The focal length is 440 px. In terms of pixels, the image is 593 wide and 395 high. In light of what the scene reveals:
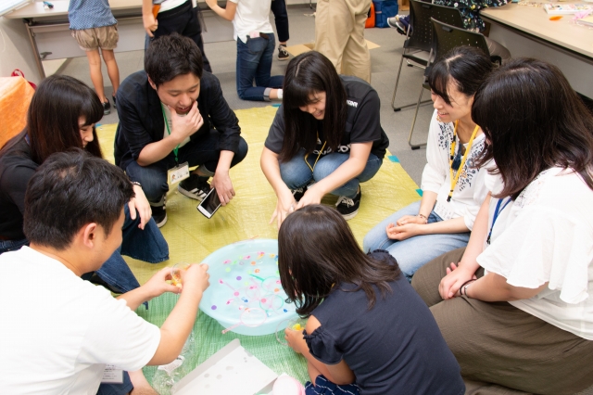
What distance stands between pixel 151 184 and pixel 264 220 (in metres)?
0.56

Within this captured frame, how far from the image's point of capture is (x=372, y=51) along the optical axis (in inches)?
184

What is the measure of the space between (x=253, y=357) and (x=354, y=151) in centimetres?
96

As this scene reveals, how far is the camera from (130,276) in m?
1.64

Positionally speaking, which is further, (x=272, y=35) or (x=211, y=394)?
(x=272, y=35)

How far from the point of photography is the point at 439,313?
53.0 inches

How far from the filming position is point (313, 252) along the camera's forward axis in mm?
1071

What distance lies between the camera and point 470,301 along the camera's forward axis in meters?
1.32

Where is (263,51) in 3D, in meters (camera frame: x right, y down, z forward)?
(-0.26, -1.17, 3.54)

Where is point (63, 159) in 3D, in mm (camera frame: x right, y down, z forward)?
(-575, -95, 1090)

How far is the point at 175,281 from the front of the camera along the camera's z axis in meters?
1.37

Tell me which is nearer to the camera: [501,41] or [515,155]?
[515,155]

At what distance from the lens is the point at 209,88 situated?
204 cm

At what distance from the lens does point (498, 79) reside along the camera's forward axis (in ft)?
3.52

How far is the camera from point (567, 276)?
103 centimetres

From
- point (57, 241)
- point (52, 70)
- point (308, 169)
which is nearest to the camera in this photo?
point (57, 241)

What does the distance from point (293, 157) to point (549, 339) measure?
4.14ft

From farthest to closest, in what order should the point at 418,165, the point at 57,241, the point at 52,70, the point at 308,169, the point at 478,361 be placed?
1. the point at 52,70
2. the point at 418,165
3. the point at 308,169
4. the point at 478,361
5. the point at 57,241

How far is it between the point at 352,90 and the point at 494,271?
102 cm

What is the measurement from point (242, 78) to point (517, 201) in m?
2.80

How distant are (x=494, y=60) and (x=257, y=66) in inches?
72.2

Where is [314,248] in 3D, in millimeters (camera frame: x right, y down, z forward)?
(44, 123, 1073)

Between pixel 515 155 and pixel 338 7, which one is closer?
pixel 515 155
